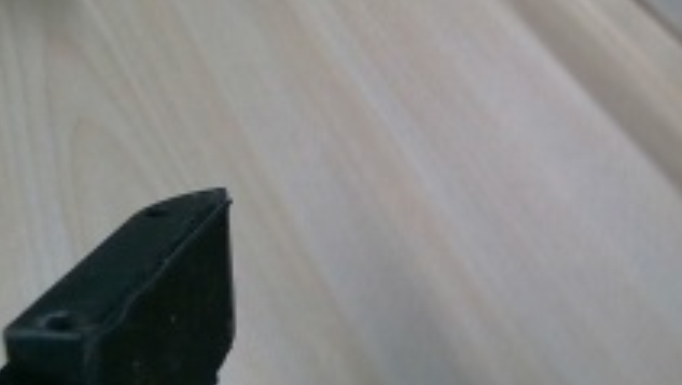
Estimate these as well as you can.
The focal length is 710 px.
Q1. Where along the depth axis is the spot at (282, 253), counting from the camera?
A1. 173 mm.

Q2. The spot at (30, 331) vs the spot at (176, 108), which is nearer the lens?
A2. The spot at (30, 331).

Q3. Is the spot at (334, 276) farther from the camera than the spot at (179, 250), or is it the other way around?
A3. The spot at (334, 276).

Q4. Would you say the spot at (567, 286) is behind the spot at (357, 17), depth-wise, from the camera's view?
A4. No.

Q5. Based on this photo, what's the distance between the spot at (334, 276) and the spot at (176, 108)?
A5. 72 mm.

